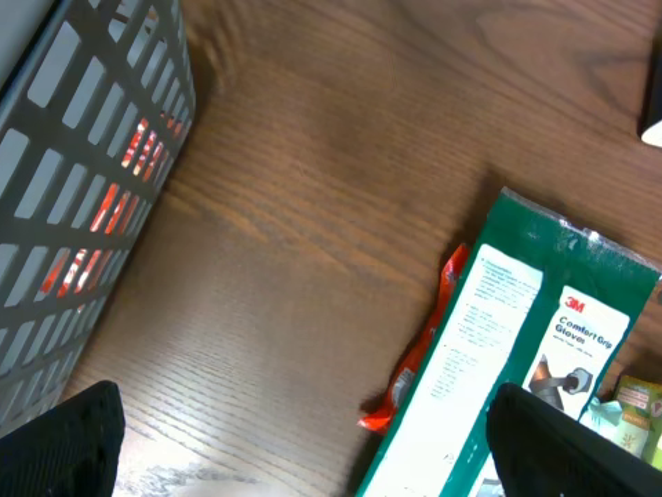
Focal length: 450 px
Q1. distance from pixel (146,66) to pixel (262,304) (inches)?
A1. 8.2

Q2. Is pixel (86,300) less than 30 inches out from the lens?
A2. yes

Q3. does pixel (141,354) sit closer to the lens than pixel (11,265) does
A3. no

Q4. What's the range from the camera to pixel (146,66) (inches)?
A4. 8.1

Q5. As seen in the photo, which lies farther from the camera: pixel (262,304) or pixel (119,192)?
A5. pixel (262,304)

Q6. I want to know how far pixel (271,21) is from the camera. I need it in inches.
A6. 14.9

